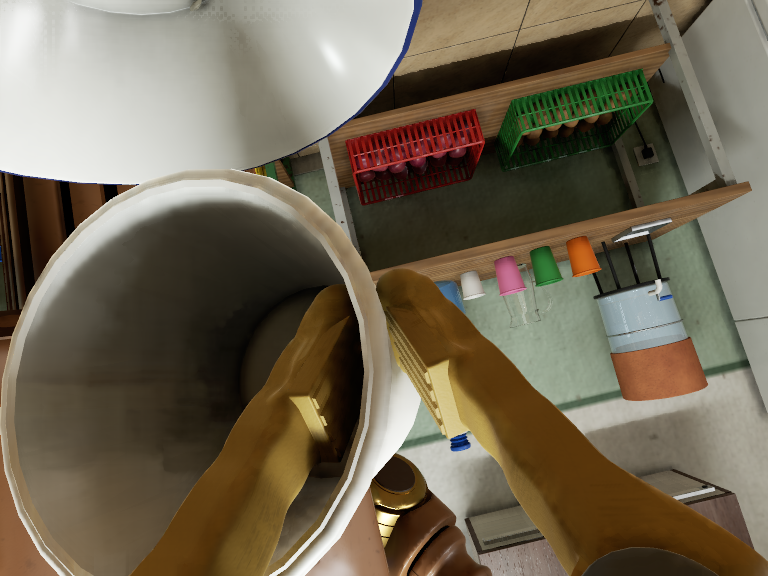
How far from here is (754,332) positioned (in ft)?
5.569

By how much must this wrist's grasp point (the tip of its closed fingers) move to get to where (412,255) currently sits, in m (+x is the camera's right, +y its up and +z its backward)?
(0.118, 0.141, -1.779)

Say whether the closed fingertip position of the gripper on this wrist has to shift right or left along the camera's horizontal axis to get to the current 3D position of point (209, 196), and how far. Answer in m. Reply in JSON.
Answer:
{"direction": "left", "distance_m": 0.046}

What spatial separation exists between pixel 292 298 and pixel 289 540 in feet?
0.379

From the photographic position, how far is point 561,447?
0.232ft

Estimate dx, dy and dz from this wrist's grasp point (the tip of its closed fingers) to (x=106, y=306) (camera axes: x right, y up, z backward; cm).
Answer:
(-8.6, 0.3, -1.2)

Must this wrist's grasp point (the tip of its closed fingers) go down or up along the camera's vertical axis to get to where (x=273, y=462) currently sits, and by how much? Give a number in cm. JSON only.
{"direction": "down", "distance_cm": 2.5}

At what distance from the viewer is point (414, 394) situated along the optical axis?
170 mm

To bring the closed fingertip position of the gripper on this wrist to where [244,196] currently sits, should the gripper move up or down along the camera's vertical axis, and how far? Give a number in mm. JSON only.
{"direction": "up", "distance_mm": 33}

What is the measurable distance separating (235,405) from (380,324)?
0.436 ft

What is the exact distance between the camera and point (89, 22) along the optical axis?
0.184 metres

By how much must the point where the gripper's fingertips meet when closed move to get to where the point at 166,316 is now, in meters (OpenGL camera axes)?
(-0.077, -0.002, -0.035)

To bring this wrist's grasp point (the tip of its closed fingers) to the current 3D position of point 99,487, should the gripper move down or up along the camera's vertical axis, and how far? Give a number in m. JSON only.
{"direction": "down", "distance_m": 0.049}

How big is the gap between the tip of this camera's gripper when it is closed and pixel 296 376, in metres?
0.039

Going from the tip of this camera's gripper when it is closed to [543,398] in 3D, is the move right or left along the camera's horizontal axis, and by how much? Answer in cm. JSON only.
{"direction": "right", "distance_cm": 2.9}

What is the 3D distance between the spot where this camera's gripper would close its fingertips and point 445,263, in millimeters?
1225

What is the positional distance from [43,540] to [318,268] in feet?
0.378

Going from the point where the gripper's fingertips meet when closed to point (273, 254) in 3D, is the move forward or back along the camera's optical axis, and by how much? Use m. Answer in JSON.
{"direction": "forward", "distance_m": 0.038}

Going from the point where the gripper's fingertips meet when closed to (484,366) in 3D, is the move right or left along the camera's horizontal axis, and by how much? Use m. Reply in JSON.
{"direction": "right", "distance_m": 0.021}

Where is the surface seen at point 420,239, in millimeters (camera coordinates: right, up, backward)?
(149, 199, -1924)
